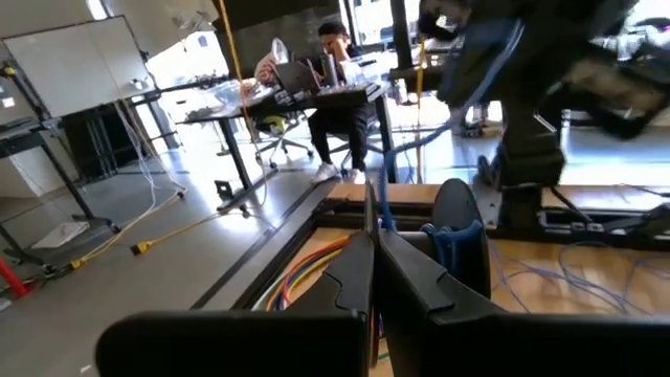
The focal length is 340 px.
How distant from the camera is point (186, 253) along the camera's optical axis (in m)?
2.407

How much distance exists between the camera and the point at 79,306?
6.826 ft

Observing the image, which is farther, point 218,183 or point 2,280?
point 218,183

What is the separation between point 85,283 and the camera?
7.581ft

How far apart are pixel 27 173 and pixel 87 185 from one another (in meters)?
0.775

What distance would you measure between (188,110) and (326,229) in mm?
2309

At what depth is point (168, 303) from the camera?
1.941 metres

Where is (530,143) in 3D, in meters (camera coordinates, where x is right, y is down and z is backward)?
(0.262, -0.065, -0.458)

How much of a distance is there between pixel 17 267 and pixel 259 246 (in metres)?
1.944

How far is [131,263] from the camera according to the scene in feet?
8.003

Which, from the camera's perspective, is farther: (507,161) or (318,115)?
(318,115)

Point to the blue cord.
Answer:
(384, 208)

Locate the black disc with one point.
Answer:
(456,204)

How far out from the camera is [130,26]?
3838 millimetres

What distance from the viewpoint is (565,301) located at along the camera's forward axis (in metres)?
0.415

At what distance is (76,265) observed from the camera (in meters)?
2.539

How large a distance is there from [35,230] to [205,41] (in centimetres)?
242.5

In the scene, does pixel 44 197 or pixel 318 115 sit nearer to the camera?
pixel 318 115

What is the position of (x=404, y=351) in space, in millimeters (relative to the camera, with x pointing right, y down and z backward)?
(15, 35, -73)
